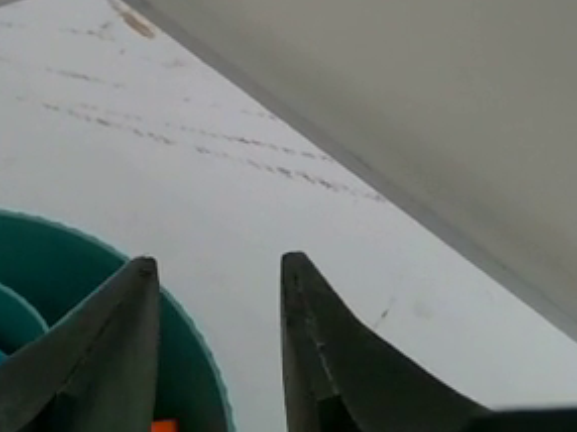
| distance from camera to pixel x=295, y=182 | 415 mm |
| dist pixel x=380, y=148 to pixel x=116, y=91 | 150 mm |
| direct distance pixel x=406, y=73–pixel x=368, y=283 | 117 mm |
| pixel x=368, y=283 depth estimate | 378 mm |
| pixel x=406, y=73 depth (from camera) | 421 mm |
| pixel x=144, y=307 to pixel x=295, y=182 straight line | 296 mm |
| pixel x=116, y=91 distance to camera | 432 mm |
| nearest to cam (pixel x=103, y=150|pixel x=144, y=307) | pixel x=144, y=307 |
